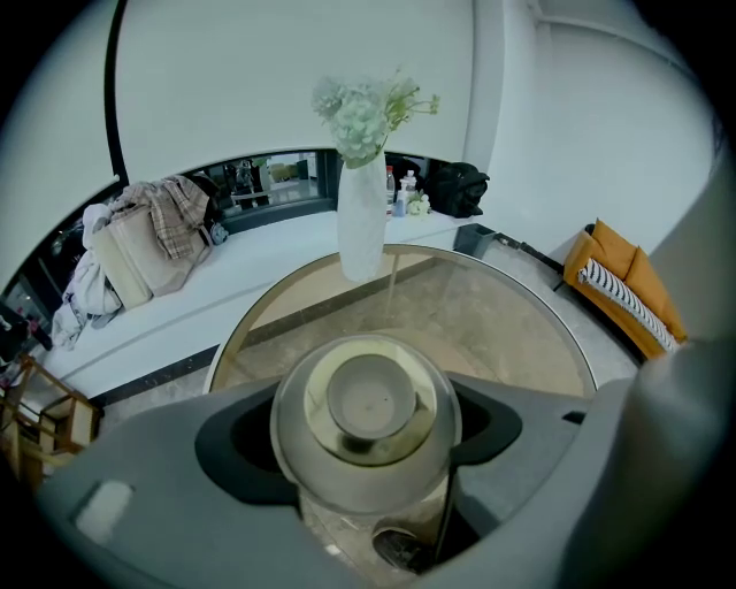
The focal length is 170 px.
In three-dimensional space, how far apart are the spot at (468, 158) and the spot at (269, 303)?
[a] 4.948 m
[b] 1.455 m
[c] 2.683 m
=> b
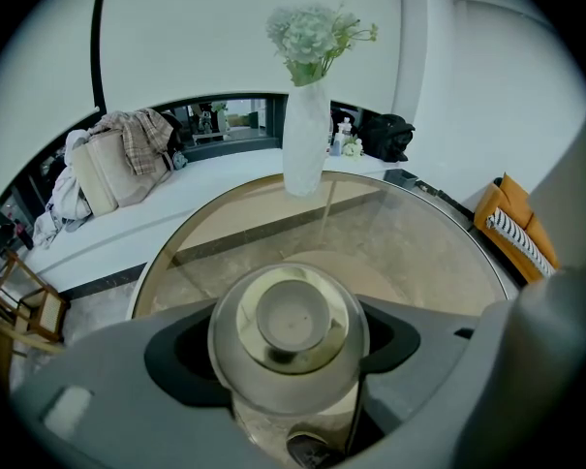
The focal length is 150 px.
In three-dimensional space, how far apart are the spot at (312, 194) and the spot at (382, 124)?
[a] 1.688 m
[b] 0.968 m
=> b
